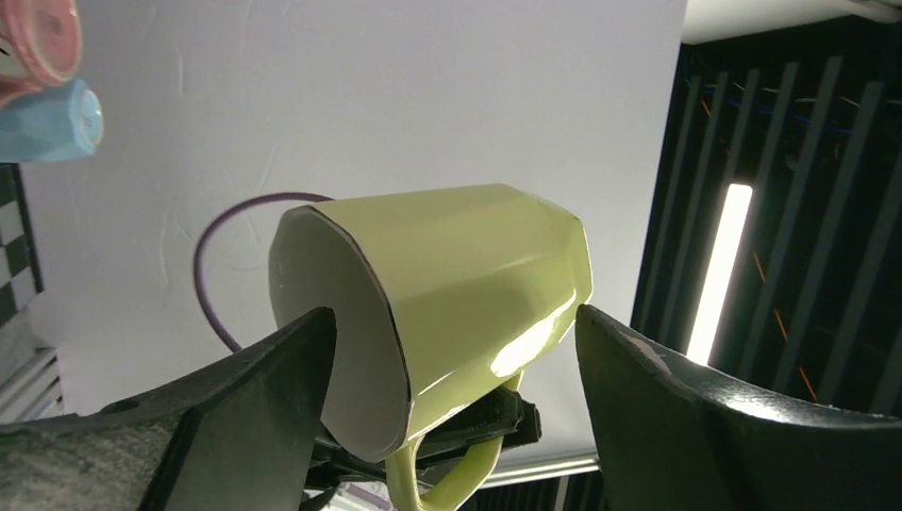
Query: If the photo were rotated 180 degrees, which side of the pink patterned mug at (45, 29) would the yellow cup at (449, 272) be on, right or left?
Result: left
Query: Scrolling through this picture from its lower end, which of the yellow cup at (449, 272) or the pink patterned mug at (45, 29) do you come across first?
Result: the yellow cup
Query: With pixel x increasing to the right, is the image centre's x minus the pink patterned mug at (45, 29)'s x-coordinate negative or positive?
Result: positive
